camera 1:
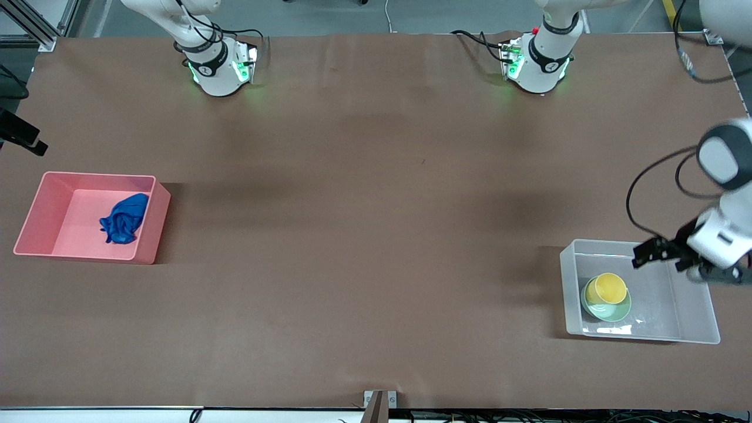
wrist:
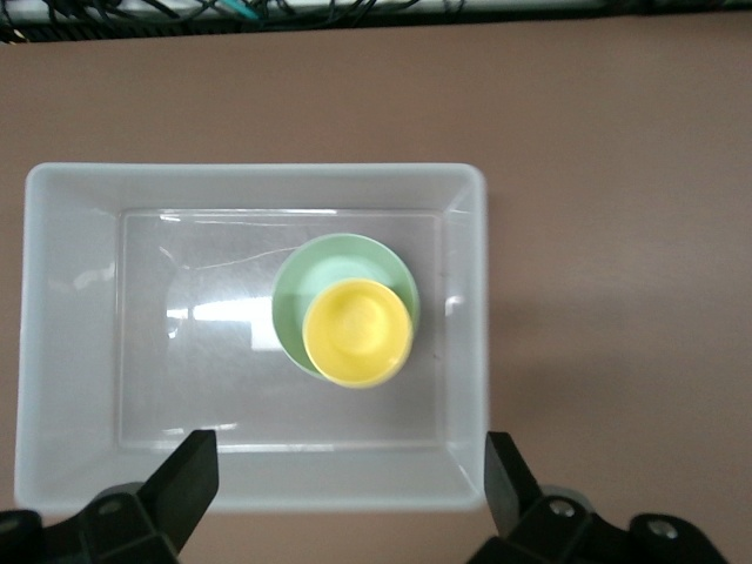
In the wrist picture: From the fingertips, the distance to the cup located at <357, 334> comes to twenty centimetres.
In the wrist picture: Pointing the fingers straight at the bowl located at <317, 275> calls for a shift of five centimetres left and five centimetres up.
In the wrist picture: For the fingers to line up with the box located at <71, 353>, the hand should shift twenty-three centimetres left.
